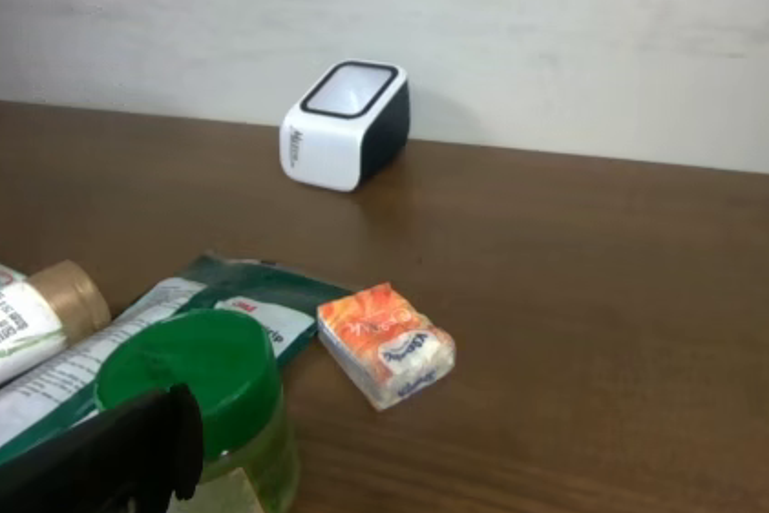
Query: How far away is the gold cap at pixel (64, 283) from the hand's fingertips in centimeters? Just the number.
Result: 35.0
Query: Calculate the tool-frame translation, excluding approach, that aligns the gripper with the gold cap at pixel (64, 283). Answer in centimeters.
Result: left: 24.4, down: 11.3
